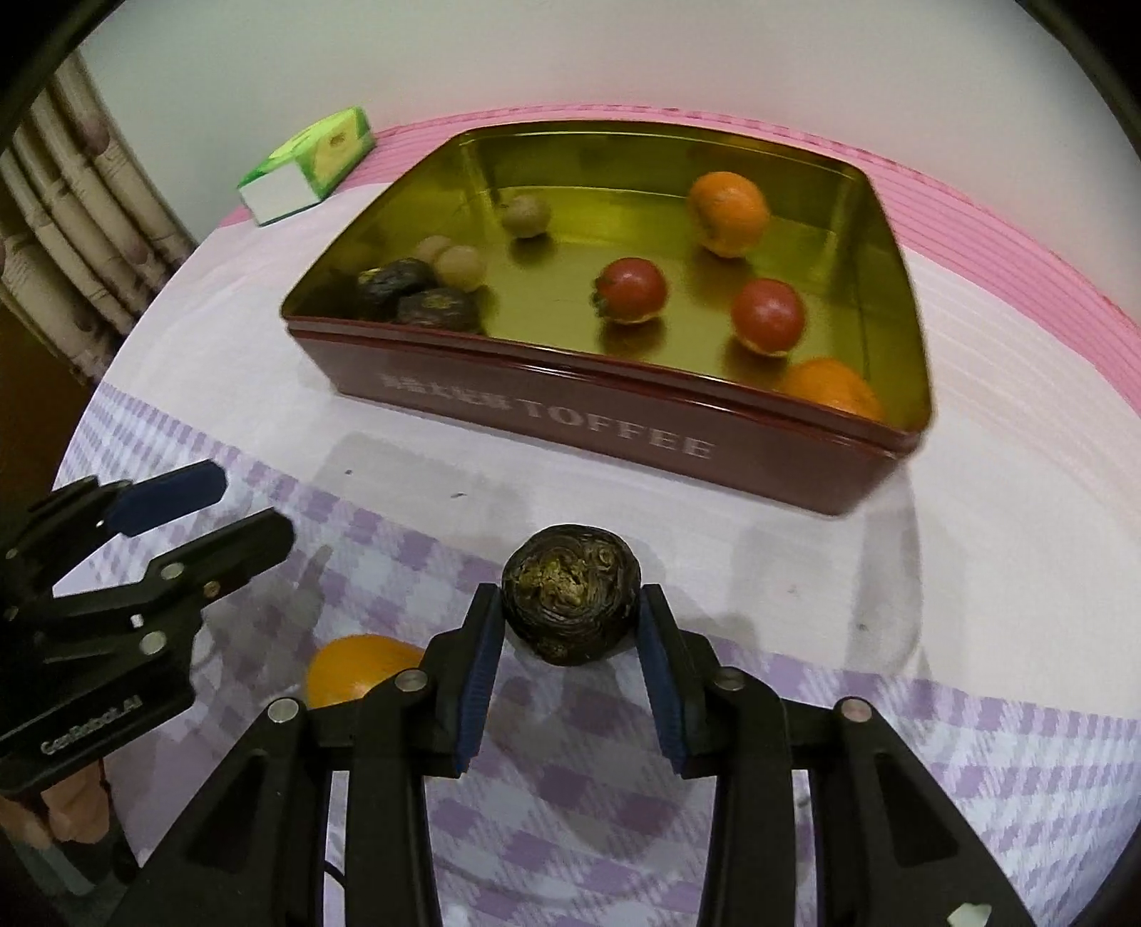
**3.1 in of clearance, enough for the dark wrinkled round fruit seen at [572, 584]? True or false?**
True.

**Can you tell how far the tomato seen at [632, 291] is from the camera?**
Approximately 6 in.

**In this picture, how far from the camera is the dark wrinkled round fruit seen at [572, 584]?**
Approximately 4 in.

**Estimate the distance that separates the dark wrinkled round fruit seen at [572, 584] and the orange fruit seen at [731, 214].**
Approximately 7 in.

